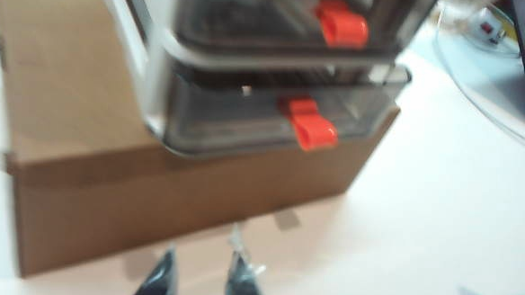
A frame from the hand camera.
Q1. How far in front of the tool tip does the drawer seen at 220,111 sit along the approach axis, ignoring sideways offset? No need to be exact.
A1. 4 in

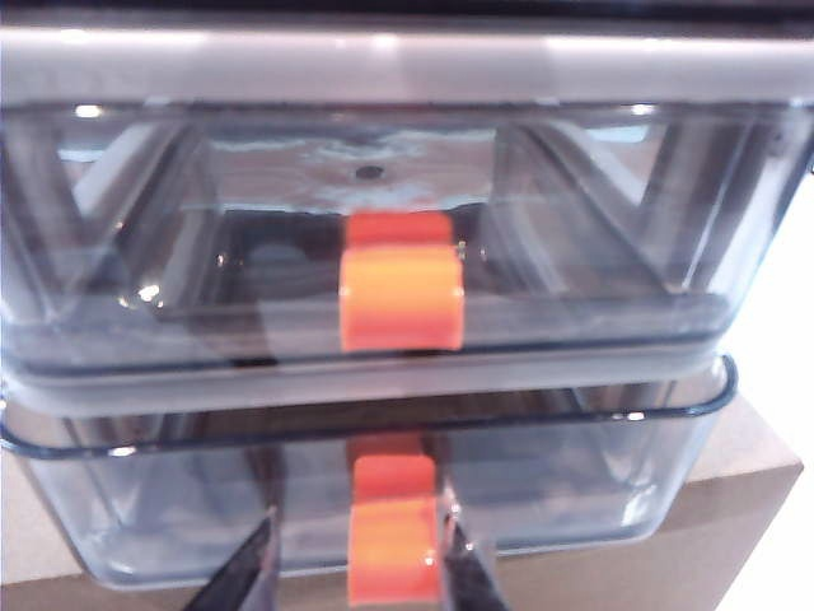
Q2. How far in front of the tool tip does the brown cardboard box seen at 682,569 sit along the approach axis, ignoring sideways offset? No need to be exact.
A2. 2 in

